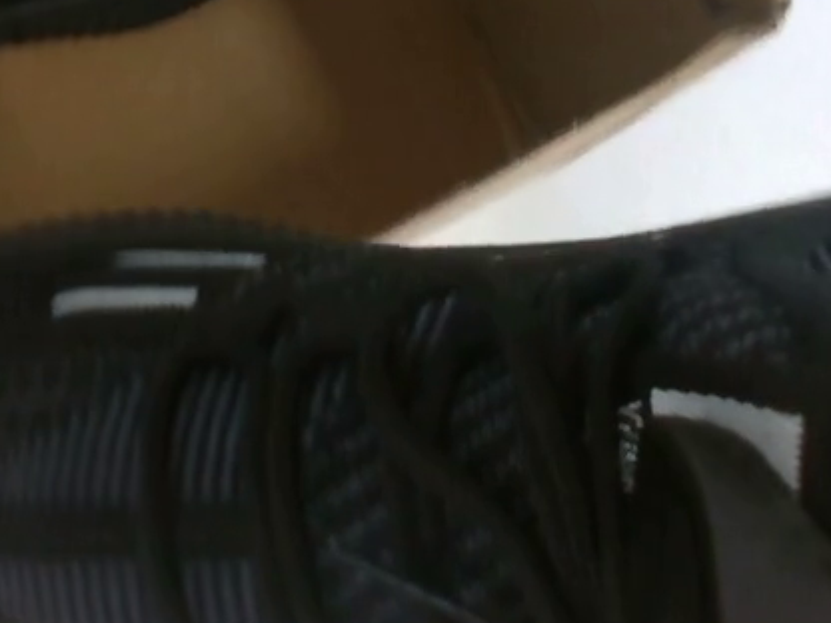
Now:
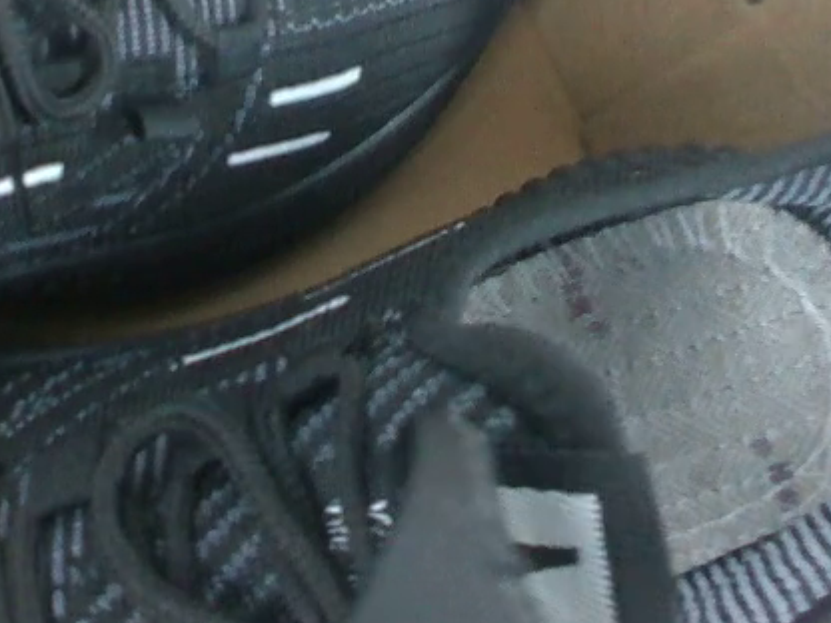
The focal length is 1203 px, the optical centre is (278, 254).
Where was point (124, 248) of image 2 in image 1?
out of view
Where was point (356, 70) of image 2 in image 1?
out of view
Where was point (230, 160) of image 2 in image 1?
out of view
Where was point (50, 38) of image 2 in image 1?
out of view
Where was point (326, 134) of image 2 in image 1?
out of view
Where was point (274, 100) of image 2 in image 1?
out of view
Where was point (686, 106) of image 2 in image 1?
out of view
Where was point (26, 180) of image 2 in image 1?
out of view
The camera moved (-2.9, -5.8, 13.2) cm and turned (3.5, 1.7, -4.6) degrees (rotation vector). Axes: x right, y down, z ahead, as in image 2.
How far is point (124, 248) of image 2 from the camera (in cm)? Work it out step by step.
In image 1: out of view, so can't triangulate
Depth by eye ≈ 21.9 cm
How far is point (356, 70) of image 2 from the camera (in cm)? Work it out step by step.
In image 1: out of view, so can't triangulate
Depth by eye ≈ 22.6 cm
